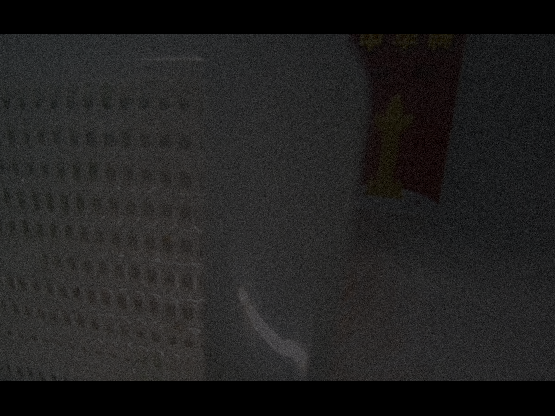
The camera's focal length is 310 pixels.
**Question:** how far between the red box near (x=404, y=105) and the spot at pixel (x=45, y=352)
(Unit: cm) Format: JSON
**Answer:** {"value_cm": 24.5}

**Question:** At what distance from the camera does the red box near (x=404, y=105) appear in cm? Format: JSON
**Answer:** {"value_cm": 15.2}

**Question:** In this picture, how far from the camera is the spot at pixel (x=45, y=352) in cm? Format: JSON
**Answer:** {"value_cm": 17.3}

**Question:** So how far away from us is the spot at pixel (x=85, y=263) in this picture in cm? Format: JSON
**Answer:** {"value_cm": 16.1}

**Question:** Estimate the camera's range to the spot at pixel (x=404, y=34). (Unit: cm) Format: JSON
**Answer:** {"value_cm": 15.3}

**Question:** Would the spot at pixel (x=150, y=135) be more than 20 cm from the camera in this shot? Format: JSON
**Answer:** {"value": false}

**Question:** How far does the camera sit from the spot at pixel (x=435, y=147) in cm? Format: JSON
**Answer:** {"value_cm": 15.1}

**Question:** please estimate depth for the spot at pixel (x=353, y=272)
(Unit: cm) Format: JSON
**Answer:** {"value_cm": 16.6}

